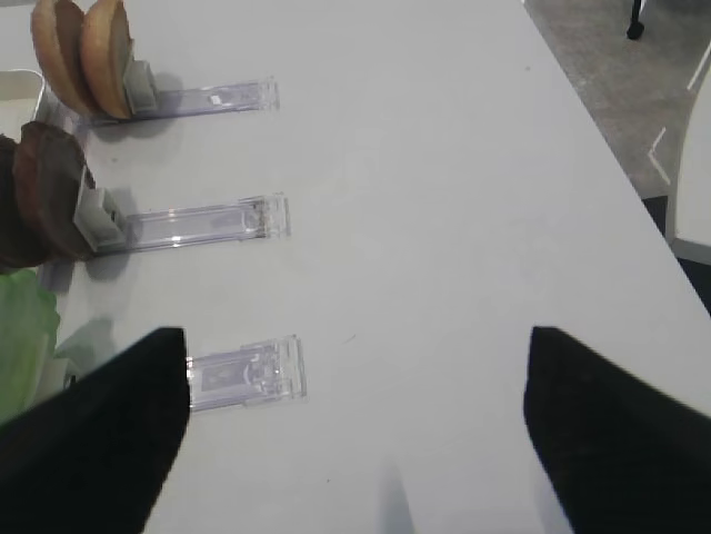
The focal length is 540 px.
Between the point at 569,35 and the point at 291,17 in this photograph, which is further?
the point at 569,35

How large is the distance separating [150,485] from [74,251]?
30.0 centimetres

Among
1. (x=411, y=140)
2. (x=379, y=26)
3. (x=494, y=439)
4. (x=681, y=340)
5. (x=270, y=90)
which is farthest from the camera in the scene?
(x=379, y=26)

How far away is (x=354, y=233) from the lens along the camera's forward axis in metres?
0.406

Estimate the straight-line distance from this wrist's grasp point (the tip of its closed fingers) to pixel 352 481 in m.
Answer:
0.204

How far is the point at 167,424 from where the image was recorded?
0.357 ft

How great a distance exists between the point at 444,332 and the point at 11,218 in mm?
281

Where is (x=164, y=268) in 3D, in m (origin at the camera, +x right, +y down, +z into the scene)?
(-0.138, 0.013, 0.388)

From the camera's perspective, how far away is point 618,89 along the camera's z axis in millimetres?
1909

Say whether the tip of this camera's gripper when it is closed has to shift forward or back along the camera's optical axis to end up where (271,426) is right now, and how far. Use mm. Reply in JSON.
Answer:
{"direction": "forward", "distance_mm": 196}

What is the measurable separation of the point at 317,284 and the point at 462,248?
110 millimetres

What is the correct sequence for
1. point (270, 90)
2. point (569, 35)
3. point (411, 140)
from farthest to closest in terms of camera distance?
point (569, 35), point (270, 90), point (411, 140)

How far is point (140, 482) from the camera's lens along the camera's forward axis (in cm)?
9.9

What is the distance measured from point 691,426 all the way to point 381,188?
36.4 centimetres

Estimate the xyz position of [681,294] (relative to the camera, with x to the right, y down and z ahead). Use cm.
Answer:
(21.9, 3.0, 37.2)

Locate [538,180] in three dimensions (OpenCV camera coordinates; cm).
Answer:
(14.4, -5.5, 43.6)

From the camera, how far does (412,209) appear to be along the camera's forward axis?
419mm

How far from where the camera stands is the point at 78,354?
348 mm

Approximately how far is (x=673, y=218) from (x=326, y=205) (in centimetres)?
31.4

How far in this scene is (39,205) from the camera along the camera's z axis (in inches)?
12.68

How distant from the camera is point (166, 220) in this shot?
41.4 cm

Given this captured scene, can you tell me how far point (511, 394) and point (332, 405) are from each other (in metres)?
0.108

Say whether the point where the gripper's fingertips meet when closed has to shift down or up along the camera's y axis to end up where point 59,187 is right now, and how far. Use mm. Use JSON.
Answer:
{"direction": "up", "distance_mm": 64}

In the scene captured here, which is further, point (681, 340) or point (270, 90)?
point (270, 90)

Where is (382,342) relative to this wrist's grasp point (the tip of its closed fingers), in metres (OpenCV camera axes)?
(0.016, 0.034, 0.228)

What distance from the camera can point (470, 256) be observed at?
0.391m

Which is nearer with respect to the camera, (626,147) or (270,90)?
(270,90)
